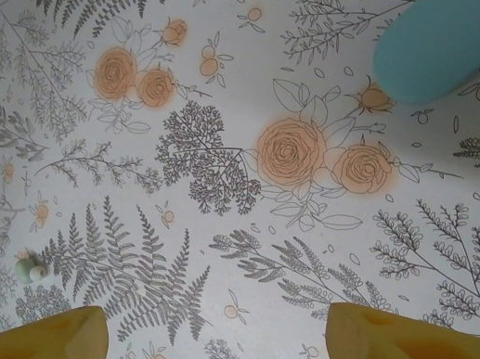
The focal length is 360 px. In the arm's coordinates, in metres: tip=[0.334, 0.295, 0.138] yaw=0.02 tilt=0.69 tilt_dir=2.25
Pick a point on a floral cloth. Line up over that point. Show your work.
Floral cloth: pixel (177, 133)
Spot straight below the gripper: (313, 262)
Offset right in the image ~ -0.086 m
Offset up in the image ~ 0.084 m
Image right, in the arm's axes = (cos(yaw), sin(yaw)) = (cos(0.02), sin(0.02)) = (1.000, 0.020)
Image up, in the arm's axes = (-sin(yaw), cos(yaw)) = (-0.020, 1.000)
Move = offset right * image right + offset up * image up = -0.086 * (1.000, 0.020) + 0.084 * (-0.020, 1.000) = (-0.088, 0.082) m
New position = tip + move = (0.334, 0.295) + (-0.088, 0.082) = (0.246, 0.377) m
Length of the move = sqrt((-0.088)**2 + 0.082**2) = 0.120 m
Lined up before moving (within 0.02 m)? 0.120 >= 0.02, so no
